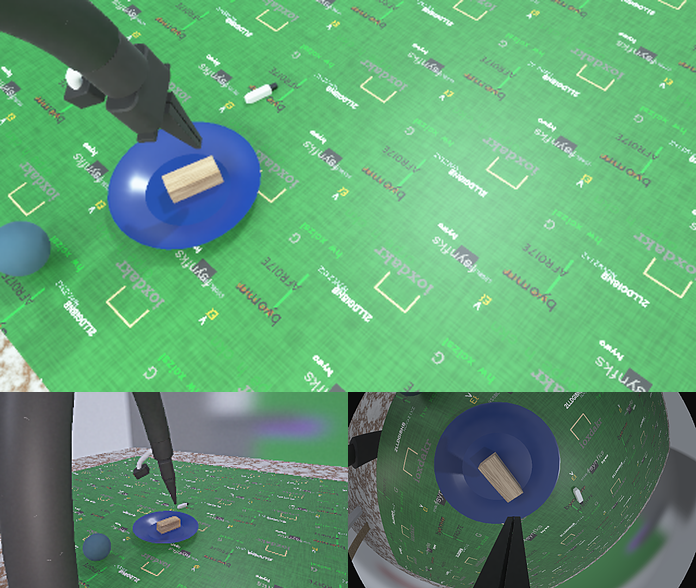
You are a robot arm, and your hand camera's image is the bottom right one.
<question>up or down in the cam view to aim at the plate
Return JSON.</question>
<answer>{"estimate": "up"}</answer>
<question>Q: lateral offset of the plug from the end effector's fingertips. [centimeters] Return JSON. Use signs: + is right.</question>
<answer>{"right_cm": 13}</answer>
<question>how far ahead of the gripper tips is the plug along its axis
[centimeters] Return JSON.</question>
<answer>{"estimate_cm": 10}</answer>
